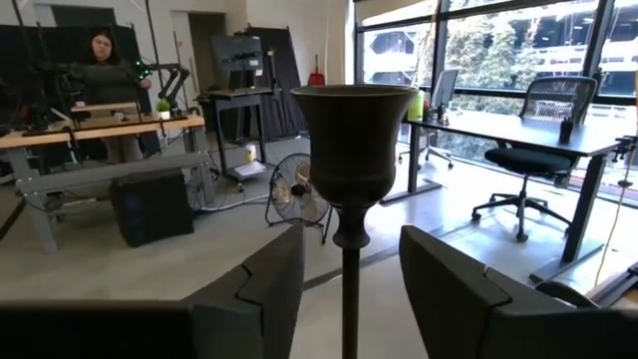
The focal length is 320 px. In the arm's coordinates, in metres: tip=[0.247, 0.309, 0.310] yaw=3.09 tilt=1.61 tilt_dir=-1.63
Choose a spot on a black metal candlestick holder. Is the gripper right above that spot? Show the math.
Black metal candlestick holder: at (348, 190)
Spot straight below the gripper: (351, 239)
Gap right in the image: about -0.001 m
Gap up in the image: about 0.005 m
Image right, in the arm's axes = (cos(yaw), sin(yaw)) = (cos(3.09), sin(3.09)) = (-0.999, 0.052)
Image up, in the arm's axes = (-sin(yaw), cos(yaw)) = (-0.052, -0.999)
Move = gap right * image right + gap up * image up = -0.001 * (-0.999, 0.052) + 0.005 * (-0.052, -0.999) = (0.001, -0.005) m
New position = tip + move = (0.247, 0.309) + (0.001, -0.005) = (0.248, 0.304) m
Length of the move = sqrt(0.001^2 + (-0.005)^2) = 0.005 m
Lined up (within 0.02 m)? 0.005 < 0.02, so yes
